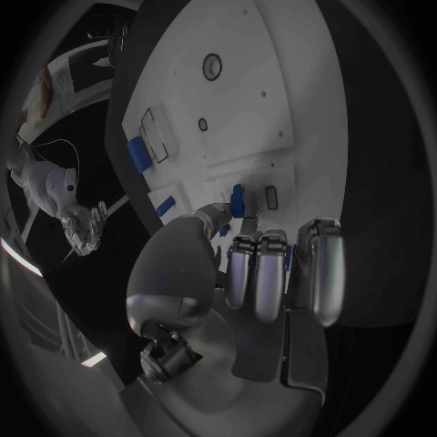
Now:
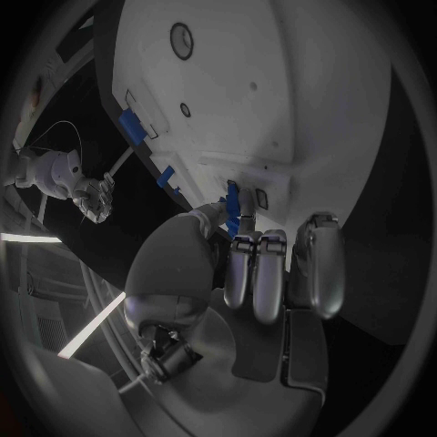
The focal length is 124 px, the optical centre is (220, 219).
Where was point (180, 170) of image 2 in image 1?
[182, 199]
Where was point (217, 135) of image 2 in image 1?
[230, 142]
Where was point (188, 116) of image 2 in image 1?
[205, 129]
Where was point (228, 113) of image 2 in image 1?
[243, 118]
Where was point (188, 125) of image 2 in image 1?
[202, 140]
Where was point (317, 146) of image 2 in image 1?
[308, 130]
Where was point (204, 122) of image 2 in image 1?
[219, 132]
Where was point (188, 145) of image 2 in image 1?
[196, 167]
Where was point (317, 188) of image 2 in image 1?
[315, 167]
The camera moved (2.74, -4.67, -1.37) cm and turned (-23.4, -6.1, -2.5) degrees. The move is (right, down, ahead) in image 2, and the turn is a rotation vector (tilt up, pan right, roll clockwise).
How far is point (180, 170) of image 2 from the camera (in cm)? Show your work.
Same point in image 1: (182, 199)
Lens distortion: too large to triangulate
Estimated depth ≈ 21.0 cm
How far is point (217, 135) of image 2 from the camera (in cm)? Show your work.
Same point in image 1: (230, 142)
Lens distortion: too large to triangulate
Estimated depth ≈ 9.4 cm
